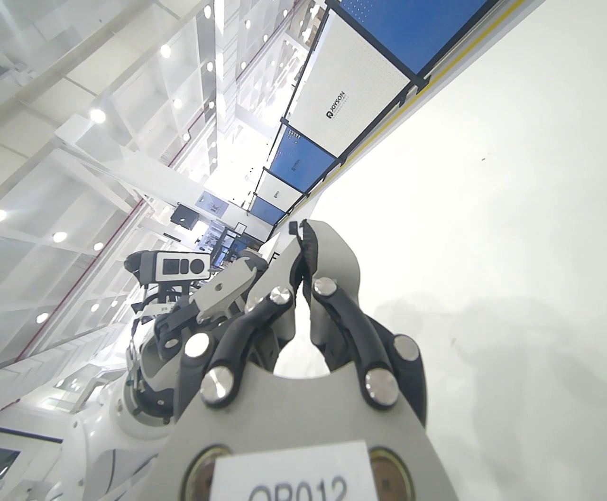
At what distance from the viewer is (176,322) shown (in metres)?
0.149

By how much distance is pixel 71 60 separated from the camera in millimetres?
3354

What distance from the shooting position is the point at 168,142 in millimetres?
5363

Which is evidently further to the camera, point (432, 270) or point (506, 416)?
point (432, 270)

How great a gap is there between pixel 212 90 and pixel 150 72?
153.4cm

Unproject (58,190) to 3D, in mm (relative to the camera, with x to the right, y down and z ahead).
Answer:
(-4409, -865, 3704)

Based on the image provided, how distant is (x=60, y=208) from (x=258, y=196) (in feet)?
11.997

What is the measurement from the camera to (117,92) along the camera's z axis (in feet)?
12.944

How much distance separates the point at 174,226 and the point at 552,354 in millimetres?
6632

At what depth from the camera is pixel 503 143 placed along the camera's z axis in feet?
0.663

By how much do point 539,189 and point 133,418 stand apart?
377mm

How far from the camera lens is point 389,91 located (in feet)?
7.134

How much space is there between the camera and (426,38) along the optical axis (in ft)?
5.637

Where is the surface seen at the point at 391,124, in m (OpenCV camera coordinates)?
(0.881, -1.187, 2.211)

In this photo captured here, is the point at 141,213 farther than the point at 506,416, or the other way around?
the point at 141,213

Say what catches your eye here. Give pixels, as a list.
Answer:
- black zip tie (292, 227)

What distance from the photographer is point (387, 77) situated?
2069 millimetres

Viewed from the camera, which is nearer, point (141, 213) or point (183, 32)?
point (183, 32)
